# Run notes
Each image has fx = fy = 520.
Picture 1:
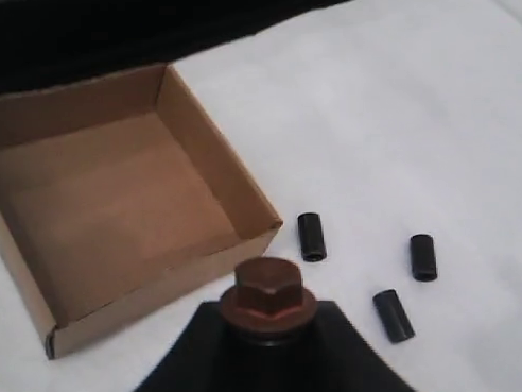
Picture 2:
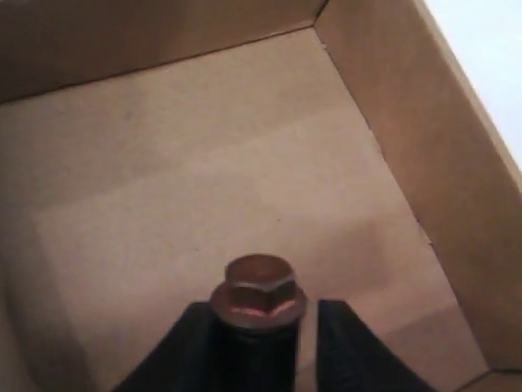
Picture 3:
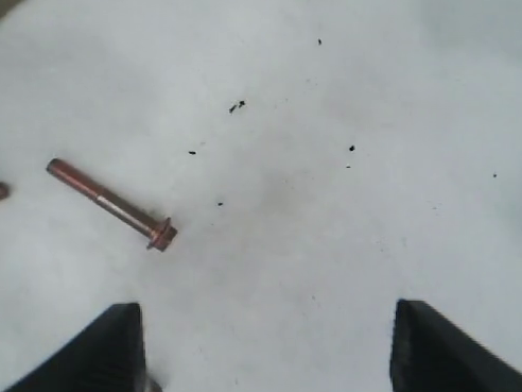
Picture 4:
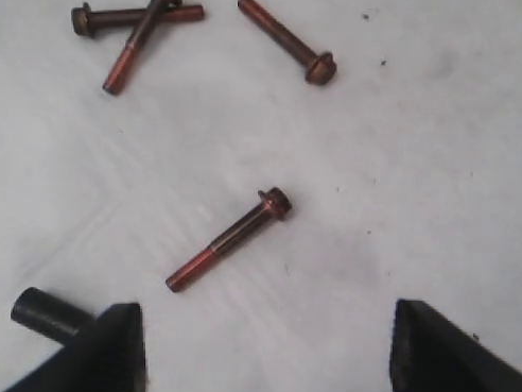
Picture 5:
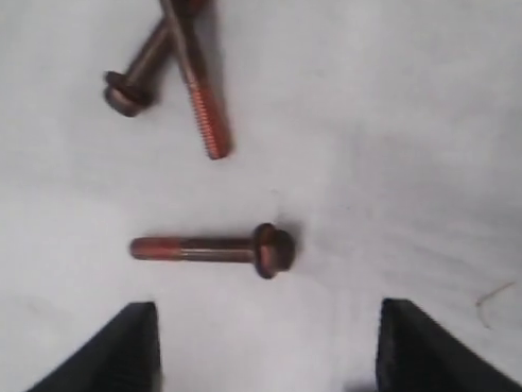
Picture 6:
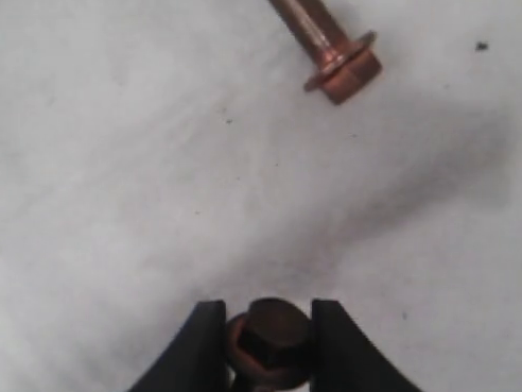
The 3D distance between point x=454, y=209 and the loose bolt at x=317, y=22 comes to 66 mm.
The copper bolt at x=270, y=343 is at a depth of 103 mm.
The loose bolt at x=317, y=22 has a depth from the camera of 127 mm.
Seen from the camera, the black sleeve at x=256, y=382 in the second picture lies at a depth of 102 mm.
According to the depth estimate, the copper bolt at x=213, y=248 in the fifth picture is 211 mm from the camera.
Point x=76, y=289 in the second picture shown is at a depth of 173 mm.
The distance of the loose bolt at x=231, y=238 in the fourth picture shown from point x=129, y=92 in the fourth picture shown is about 103 mm.
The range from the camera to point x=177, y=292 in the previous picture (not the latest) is 231 mm.
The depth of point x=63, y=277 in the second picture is 173 mm.
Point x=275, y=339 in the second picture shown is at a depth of 98 mm.
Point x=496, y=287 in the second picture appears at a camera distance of 189 mm.
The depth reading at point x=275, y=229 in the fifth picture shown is 200 mm.
